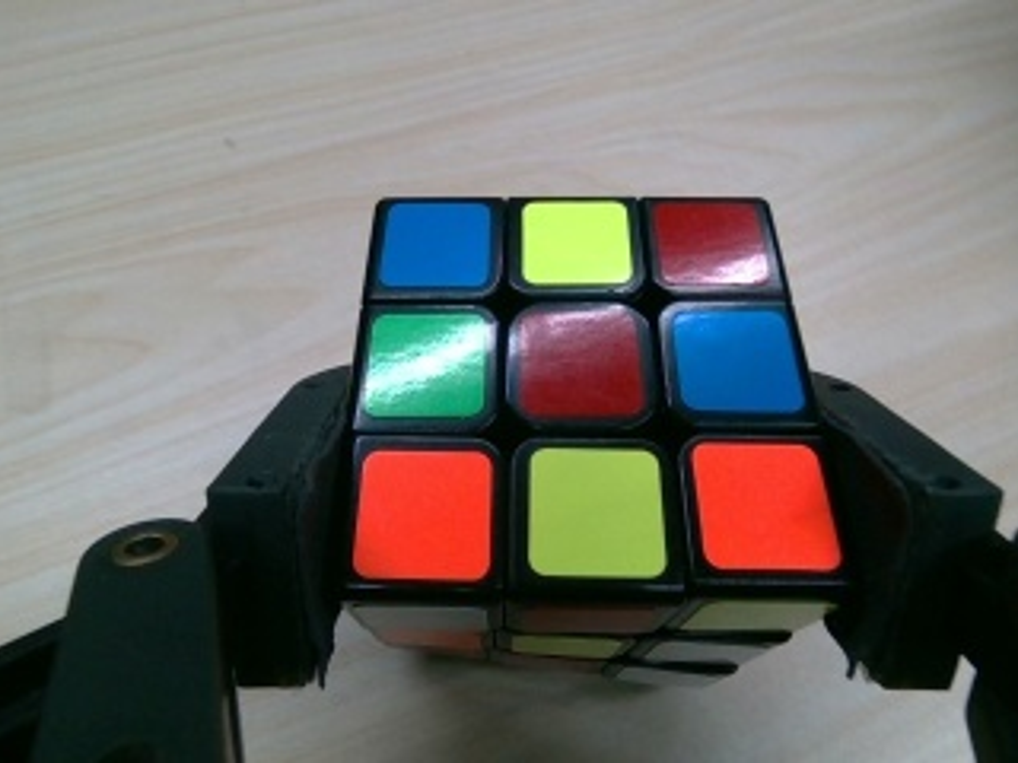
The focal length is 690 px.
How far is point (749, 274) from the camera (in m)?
0.082
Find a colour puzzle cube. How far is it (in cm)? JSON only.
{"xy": [593, 516], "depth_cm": 6.9}
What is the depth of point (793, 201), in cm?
19.3
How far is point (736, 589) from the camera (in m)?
0.065
